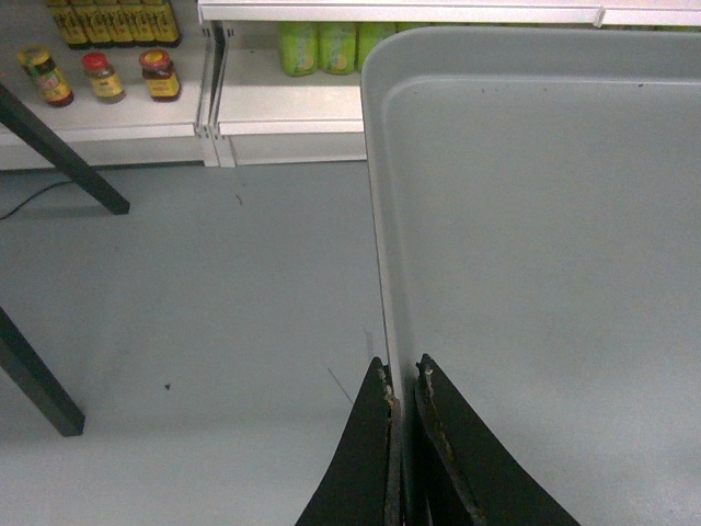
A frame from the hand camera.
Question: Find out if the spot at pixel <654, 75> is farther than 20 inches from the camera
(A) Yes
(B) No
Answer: B

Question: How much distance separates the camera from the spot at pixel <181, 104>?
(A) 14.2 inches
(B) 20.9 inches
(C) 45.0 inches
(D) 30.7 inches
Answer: C

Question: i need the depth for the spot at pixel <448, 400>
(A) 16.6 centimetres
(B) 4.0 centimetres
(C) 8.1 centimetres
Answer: C

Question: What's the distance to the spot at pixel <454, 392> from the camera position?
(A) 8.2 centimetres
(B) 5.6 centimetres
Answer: A

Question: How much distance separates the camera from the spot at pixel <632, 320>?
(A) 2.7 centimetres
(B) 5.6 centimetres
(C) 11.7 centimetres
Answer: C

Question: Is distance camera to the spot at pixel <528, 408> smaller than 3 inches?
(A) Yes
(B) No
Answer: B

